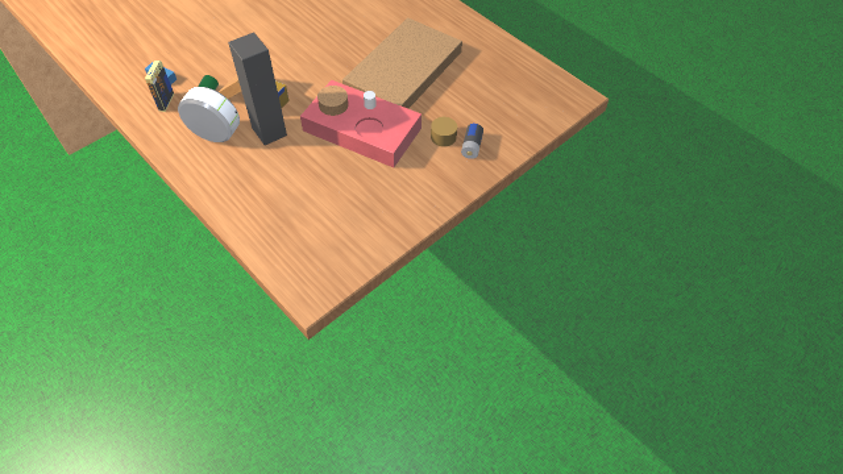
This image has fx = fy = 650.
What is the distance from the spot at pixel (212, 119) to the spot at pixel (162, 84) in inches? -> 5
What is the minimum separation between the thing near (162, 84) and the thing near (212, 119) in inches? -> 2
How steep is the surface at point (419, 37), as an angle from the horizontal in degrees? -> 0
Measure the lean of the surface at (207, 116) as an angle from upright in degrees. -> 1
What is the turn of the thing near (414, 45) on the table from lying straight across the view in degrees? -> 57
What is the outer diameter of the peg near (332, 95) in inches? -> 2
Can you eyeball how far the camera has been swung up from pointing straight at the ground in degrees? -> 34
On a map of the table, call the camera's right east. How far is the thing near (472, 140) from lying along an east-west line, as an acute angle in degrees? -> 77
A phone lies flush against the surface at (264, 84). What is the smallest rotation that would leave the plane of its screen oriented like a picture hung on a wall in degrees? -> 0
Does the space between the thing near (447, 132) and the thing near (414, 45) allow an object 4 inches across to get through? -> no
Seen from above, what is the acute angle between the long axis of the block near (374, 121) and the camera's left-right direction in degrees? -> 27
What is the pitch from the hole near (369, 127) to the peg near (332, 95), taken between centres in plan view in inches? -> 3
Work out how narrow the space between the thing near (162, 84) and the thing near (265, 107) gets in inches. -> 6
